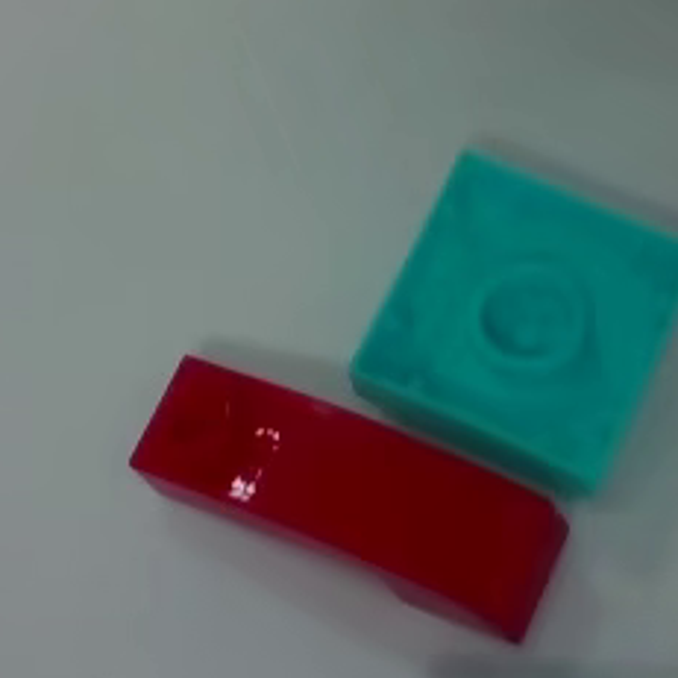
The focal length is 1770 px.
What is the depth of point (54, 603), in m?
0.207
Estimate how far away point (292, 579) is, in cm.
20.7
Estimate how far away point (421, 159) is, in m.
0.224
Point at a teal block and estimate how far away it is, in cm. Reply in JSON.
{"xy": [515, 341], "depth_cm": 20.6}
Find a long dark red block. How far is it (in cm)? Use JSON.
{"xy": [462, 544], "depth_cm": 19.8}
